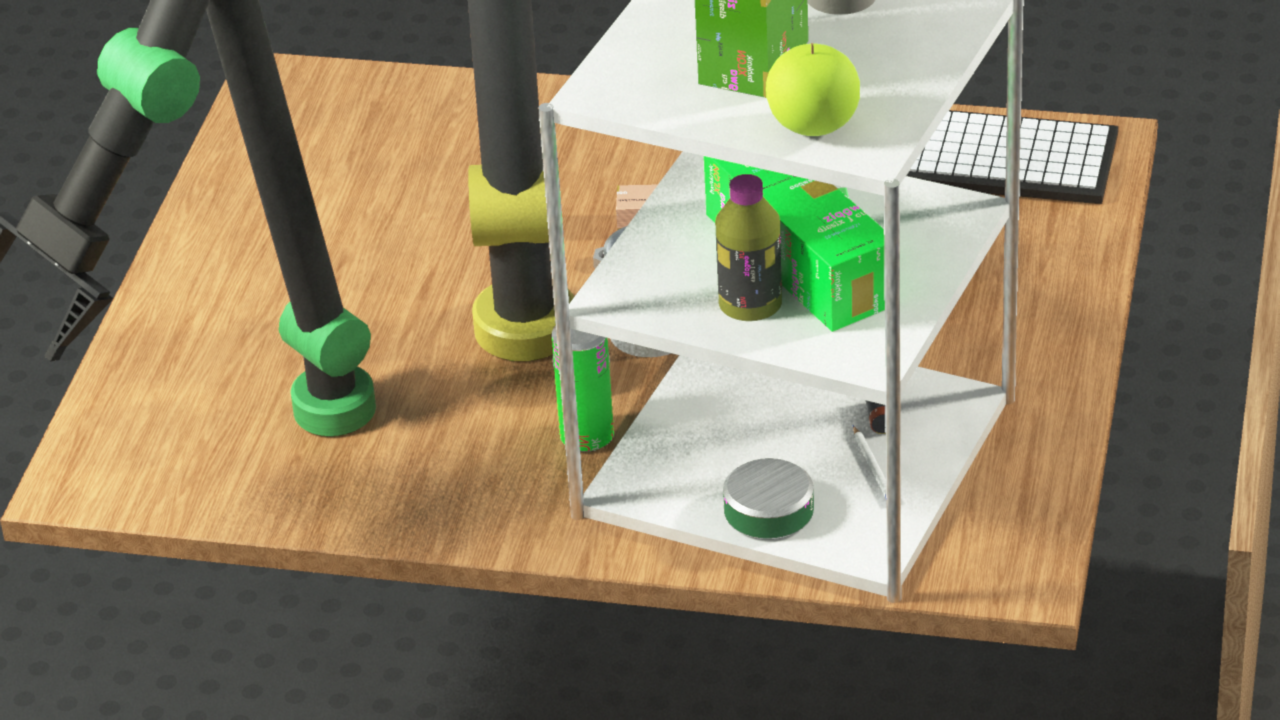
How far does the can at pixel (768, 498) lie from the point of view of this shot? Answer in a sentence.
The can at pixel (768, 498) sits about 340 cm away.
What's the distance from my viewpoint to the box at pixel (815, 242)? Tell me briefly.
Around 326 cm.
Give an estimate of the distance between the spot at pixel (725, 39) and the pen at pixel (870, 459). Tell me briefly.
Best guess: 52 cm.
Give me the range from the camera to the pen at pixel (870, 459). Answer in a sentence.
That's 348 cm.
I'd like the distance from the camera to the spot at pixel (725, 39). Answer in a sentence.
Its depth is about 315 cm.
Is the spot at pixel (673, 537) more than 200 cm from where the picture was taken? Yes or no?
Yes
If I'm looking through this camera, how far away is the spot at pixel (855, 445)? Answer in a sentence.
It's roughly 351 cm from the lens.
